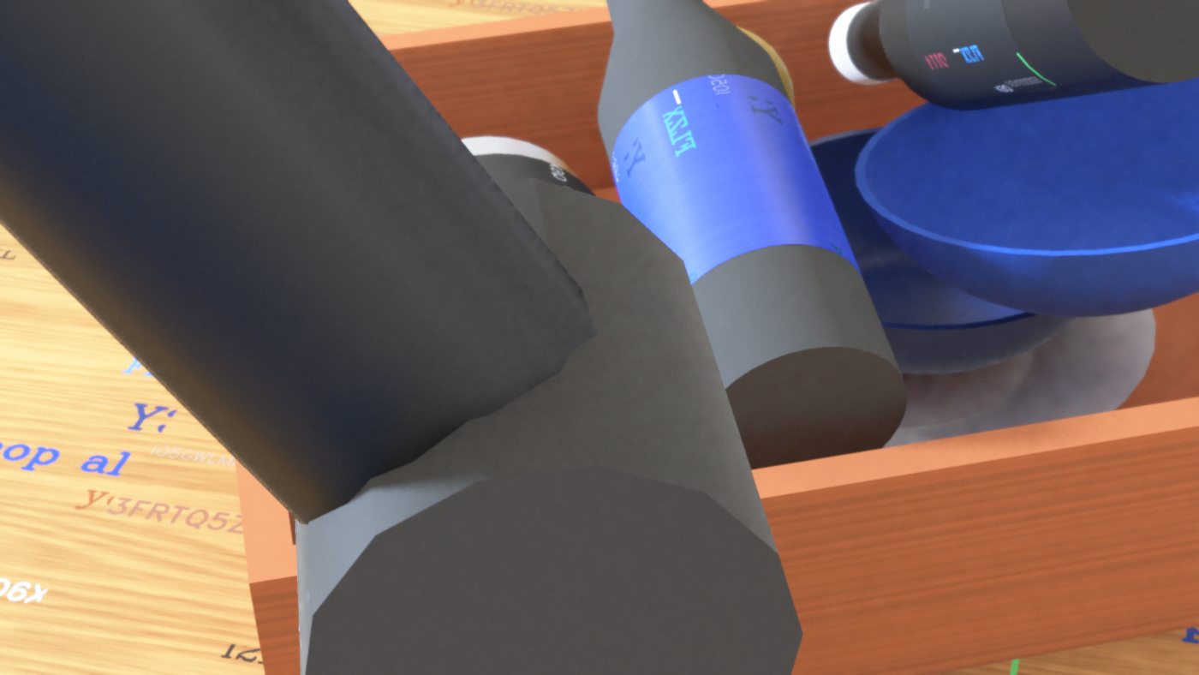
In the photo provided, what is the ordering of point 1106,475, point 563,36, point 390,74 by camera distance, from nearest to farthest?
1. point 390,74
2. point 1106,475
3. point 563,36

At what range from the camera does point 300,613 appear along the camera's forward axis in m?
0.362

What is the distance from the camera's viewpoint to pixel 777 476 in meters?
0.571

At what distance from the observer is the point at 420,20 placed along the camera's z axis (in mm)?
978

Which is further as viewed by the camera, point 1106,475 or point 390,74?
point 1106,475

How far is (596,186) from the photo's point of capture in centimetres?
83.9

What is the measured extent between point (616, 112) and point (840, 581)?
0.169 m

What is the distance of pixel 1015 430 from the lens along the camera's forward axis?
583 mm

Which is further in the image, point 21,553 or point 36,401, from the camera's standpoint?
point 36,401

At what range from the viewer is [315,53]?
31.7 centimetres

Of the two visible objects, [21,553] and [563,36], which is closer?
[21,553]

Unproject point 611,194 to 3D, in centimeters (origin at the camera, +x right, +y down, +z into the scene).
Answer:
(0.5, -5.6, 83.6)

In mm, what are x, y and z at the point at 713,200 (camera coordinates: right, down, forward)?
(33, -39, 615)

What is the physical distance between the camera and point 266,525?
56.3cm

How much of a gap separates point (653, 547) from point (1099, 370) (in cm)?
39.8

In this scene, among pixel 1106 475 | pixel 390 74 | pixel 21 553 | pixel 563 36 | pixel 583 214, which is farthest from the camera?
pixel 563 36

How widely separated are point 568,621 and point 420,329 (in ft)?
0.178

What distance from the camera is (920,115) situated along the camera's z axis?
72.6 cm

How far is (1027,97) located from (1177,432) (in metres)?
0.125

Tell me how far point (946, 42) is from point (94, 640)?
31.6cm

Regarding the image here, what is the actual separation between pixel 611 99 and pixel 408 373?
0.347 metres

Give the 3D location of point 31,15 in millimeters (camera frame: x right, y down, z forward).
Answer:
(-77, -44, 290)

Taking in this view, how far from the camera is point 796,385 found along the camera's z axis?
583 millimetres
